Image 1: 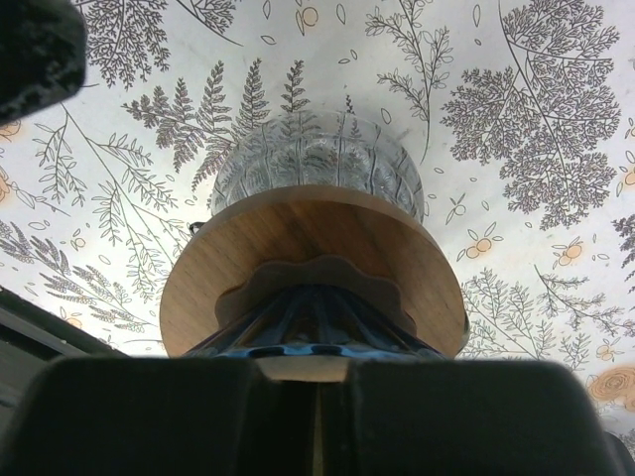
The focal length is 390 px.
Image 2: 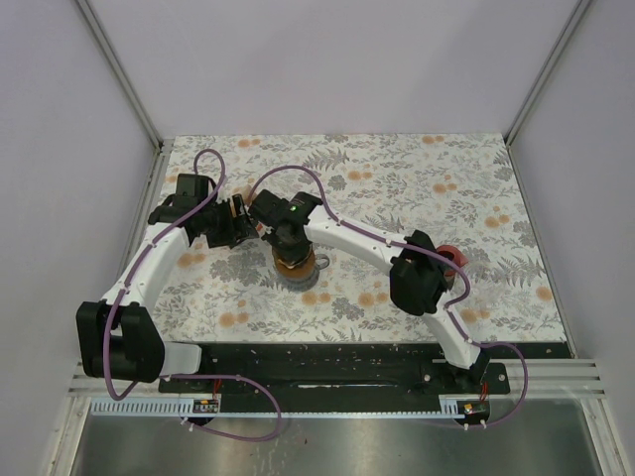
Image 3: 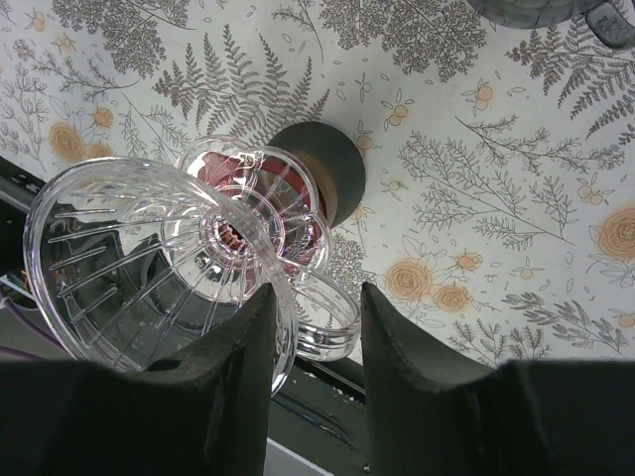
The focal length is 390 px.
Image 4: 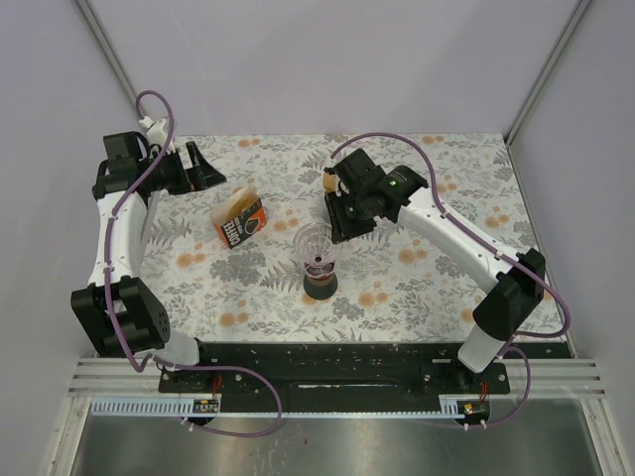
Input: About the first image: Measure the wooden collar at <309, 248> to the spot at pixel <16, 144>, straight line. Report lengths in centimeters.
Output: 18.2
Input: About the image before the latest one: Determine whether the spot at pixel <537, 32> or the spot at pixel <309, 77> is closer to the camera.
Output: spot at pixel <537, 32>
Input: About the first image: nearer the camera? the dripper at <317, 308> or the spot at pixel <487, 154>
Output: dripper at <317, 308>
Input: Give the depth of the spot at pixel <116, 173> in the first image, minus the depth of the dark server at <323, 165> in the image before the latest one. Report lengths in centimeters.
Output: -6.9
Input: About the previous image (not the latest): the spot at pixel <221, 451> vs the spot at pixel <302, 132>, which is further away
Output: spot at pixel <302, 132>
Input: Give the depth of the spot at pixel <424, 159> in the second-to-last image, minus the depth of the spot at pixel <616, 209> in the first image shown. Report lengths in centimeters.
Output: 7.5
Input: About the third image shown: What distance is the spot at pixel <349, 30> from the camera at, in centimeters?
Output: 28.5
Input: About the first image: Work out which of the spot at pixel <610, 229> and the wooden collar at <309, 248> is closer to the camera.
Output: wooden collar at <309, 248>
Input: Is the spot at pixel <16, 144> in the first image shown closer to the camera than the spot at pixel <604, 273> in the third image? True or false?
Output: true
